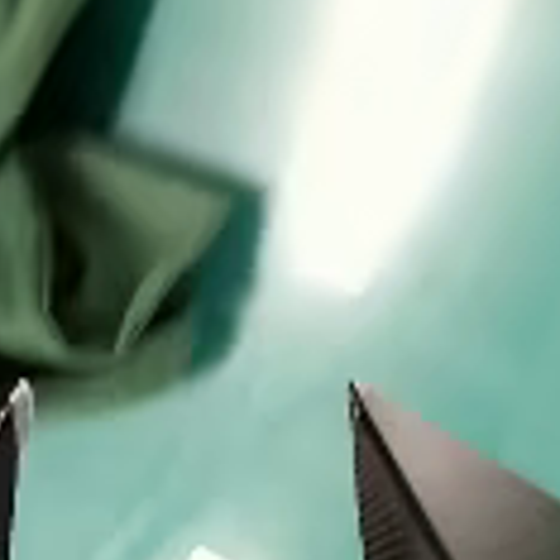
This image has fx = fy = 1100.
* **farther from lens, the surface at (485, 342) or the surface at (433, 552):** The surface at (485, 342)
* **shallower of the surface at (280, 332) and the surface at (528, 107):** The surface at (528, 107)
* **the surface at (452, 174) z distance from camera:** 31 cm
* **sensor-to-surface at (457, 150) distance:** 31 cm
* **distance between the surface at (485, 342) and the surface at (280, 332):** 6 cm
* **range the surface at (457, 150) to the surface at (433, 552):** 20 cm
